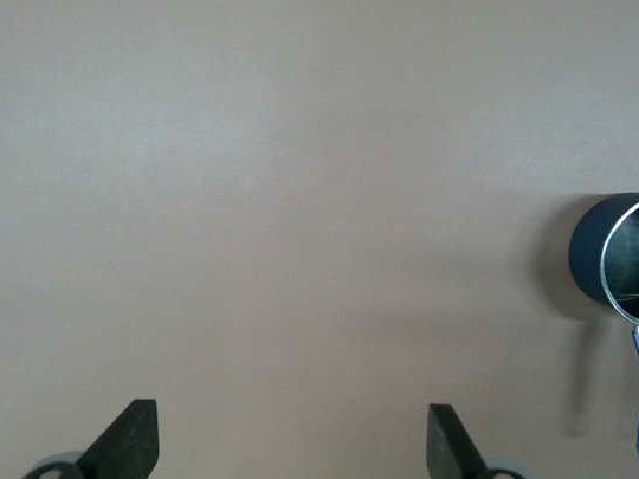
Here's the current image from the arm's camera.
**Question:** What's the distance between the surface at (182, 102) and the surface at (587, 277)? (in inches) Leave out the unit.
**Answer:** 23

**Question:** What's the distance from my viewpoint to the surface at (634, 386)? (in inches) Leave out the unit.
**Answer:** 26

**Question:** What's the as-the-crow-flies distance from the surface at (634, 386) to the surface at (373, 244)? (in inches) Leave out the unit.
**Answer:** 17

**Question:** If you measured straight from the surface at (373, 239) to the surface at (404, 196) with a ruler, what would you get? (in inches) Leave out the unit.
**Answer:** 3

